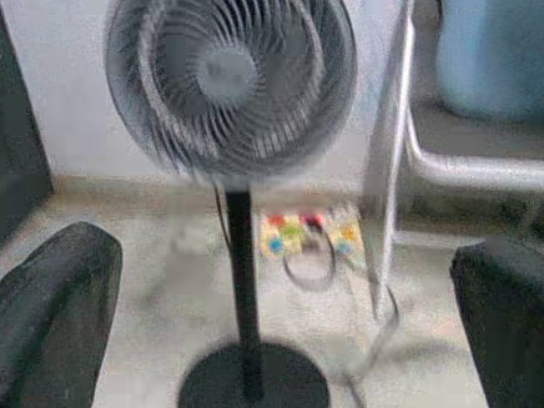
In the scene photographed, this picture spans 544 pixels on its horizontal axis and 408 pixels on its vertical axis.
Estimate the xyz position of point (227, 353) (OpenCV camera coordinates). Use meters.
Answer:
(-0.090, 0.301, 1.006)

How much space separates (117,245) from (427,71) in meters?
1.188

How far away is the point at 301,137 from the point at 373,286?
28.47 inches

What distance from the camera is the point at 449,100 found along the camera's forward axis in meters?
1.111

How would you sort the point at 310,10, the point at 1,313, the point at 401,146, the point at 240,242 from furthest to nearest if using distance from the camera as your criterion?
the point at 401,146
the point at 240,242
the point at 310,10
the point at 1,313

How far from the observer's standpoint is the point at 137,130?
553 mm

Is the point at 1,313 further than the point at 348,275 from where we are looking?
No

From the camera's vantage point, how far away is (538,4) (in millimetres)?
1016

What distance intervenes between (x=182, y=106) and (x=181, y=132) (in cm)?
2.9

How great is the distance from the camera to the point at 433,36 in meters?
1.137

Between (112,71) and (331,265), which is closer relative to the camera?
(112,71)

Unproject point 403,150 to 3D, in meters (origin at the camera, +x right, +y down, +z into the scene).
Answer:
(0.282, -0.114, 1.123)

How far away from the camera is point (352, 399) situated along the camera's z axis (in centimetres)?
94.6

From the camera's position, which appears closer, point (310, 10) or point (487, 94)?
point (310, 10)

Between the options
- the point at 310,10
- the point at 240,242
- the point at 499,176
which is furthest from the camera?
the point at 499,176

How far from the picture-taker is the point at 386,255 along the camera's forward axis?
1.099 metres

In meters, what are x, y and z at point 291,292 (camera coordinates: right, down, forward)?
(0.044, 0.209, 1.186)

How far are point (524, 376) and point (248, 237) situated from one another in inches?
26.95

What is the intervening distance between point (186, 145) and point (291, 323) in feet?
2.117

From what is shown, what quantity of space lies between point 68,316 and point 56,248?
0.016m

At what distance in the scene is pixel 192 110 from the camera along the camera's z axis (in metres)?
0.556

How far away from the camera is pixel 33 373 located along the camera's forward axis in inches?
2.27

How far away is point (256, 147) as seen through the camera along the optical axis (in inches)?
22.51
